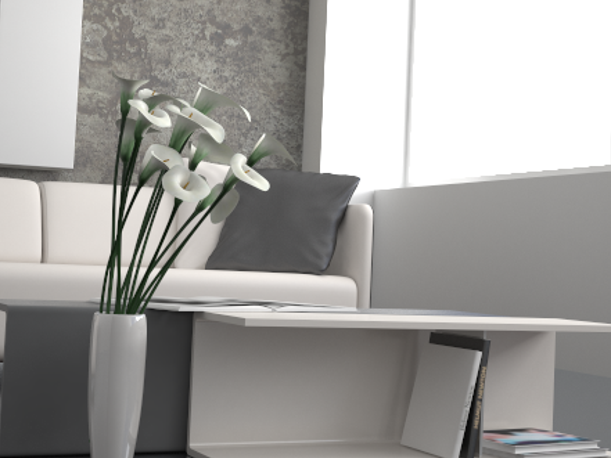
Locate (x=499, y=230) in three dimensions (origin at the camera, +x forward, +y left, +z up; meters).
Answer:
(5.96, -0.95, -0.01)

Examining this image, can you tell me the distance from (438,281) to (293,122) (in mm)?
1499

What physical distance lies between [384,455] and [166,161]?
32.8 inches

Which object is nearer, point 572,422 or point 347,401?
point 347,401

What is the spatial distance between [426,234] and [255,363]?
399 cm

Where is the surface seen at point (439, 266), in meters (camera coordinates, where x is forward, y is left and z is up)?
(6.49, -0.72, -0.20)

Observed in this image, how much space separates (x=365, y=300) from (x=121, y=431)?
2.28 m

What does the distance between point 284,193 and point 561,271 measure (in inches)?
56.1

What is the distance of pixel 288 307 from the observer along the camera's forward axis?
2.82 meters

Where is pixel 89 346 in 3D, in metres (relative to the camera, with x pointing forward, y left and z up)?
(2.62, 0.46, -0.25)

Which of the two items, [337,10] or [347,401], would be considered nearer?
[347,401]

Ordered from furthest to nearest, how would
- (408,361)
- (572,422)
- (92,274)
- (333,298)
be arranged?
(333,298), (92,274), (572,422), (408,361)

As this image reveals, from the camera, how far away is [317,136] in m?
7.20

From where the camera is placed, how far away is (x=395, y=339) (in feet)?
9.51

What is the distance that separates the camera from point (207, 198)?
254cm

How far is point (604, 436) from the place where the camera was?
3268mm

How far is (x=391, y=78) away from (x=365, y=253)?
290 cm

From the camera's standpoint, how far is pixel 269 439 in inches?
109

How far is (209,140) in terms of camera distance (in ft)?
8.31

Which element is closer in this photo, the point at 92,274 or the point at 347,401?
the point at 347,401

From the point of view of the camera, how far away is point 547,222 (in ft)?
18.3

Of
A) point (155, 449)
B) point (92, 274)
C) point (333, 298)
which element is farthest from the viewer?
point (333, 298)

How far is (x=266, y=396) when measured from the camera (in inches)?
109
